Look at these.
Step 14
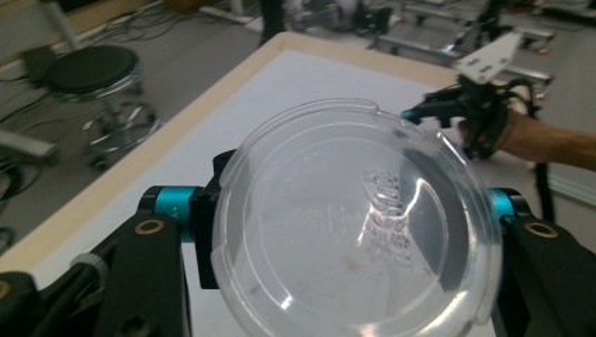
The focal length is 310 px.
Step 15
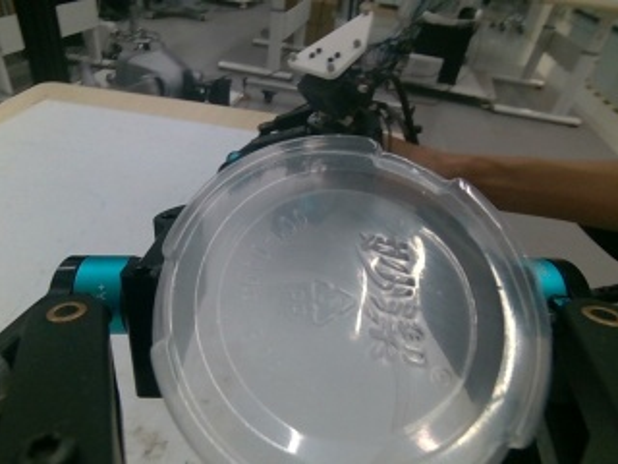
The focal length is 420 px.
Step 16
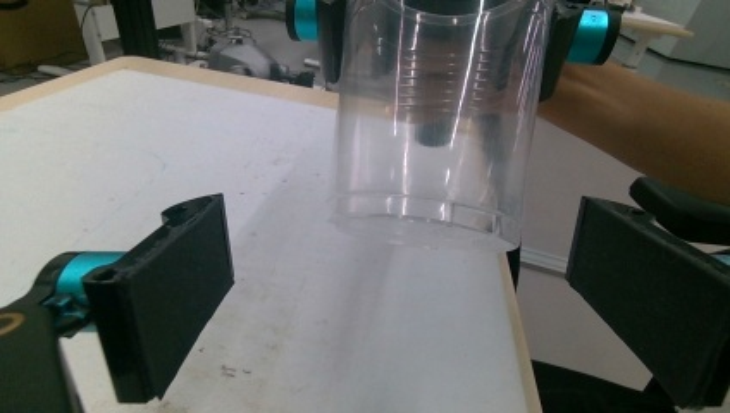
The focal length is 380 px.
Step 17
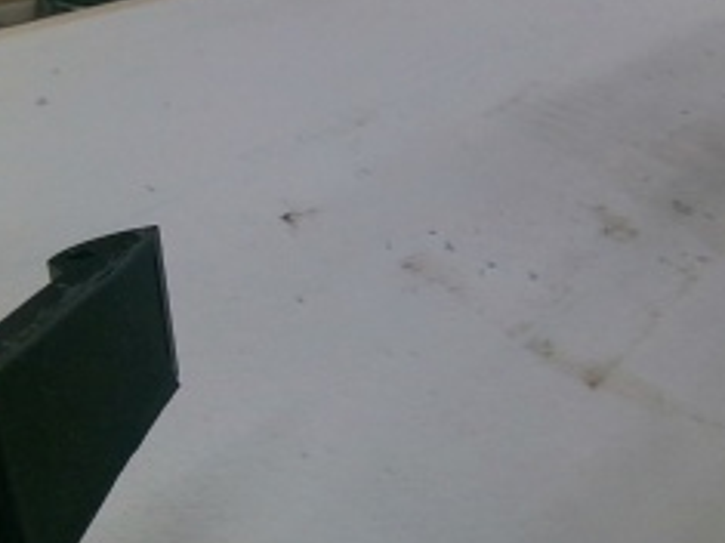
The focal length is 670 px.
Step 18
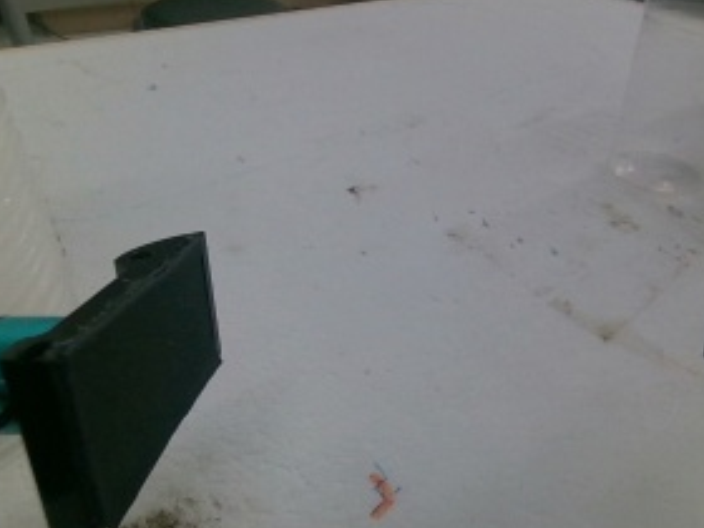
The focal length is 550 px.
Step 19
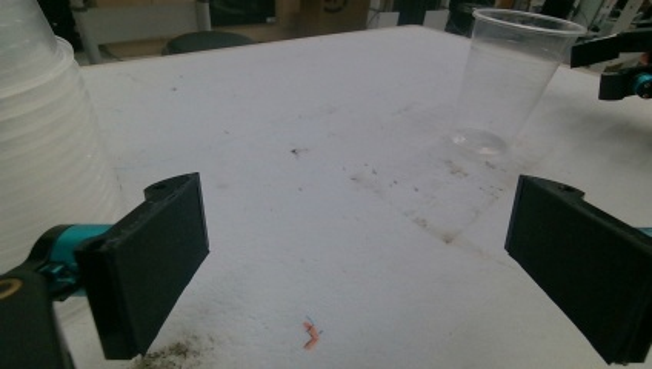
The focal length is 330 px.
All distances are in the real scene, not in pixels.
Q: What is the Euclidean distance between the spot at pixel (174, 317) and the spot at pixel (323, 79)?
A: 0.30 m.
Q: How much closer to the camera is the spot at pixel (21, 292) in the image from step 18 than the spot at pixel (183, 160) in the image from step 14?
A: 0.34 m.
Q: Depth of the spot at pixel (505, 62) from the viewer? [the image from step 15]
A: 3.29 m.
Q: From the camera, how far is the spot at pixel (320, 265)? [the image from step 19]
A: 0.16 m.
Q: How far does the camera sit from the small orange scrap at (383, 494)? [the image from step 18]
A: 0.13 m.
